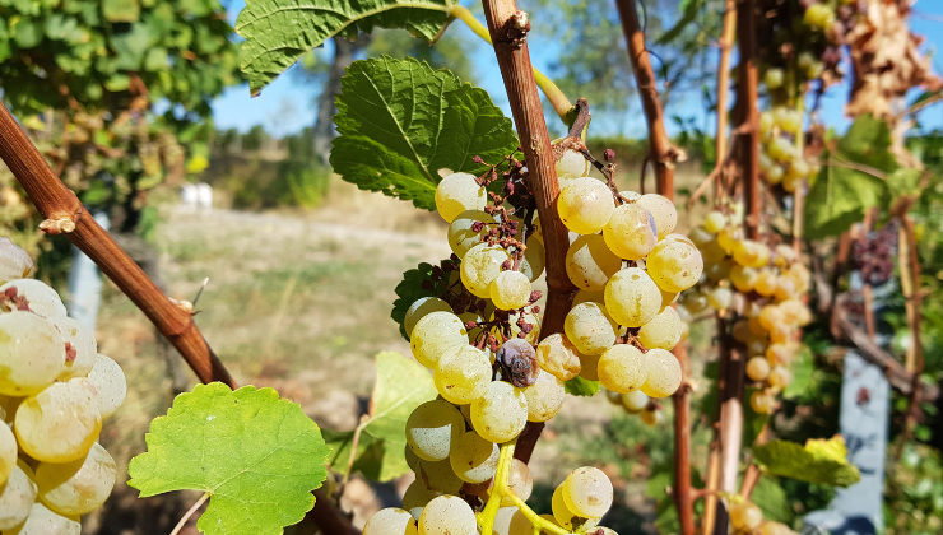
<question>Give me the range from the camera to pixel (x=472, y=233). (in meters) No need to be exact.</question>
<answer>0.15 m</answer>
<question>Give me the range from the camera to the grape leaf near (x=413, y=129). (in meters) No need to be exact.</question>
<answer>0.17 m</answer>
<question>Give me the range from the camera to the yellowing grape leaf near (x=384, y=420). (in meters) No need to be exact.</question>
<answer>0.24 m</answer>
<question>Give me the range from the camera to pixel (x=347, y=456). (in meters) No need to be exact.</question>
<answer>0.23 m</answer>
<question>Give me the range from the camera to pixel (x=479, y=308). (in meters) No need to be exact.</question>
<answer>0.16 m</answer>
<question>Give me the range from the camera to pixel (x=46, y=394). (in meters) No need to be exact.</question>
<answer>0.13 m</answer>
